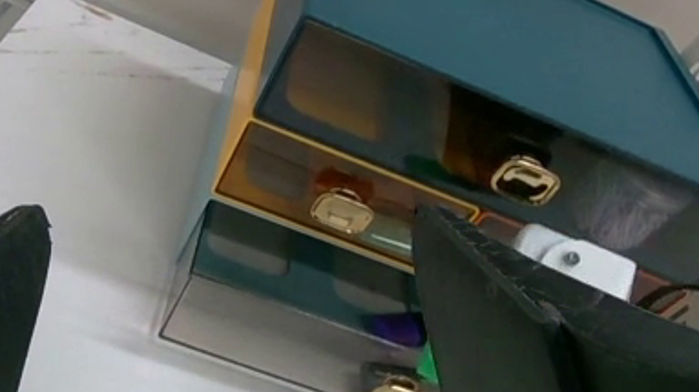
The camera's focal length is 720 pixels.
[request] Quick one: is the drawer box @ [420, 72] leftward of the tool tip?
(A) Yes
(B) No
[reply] (B)
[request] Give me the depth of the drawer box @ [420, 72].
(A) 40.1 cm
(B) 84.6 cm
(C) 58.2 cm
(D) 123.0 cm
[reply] (A)
